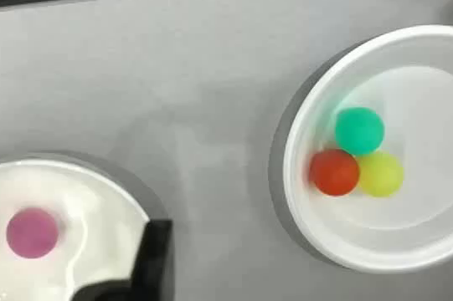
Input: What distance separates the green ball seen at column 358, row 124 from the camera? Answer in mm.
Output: About 496 mm.
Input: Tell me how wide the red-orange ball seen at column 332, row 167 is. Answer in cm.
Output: About 4 cm.
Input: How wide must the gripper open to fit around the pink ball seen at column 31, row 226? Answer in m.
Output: About 0.04 m.
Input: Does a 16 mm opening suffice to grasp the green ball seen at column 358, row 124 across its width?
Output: No.
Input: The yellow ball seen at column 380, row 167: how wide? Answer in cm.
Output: About 3 cm.
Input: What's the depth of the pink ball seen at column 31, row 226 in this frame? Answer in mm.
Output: About 470 mm.
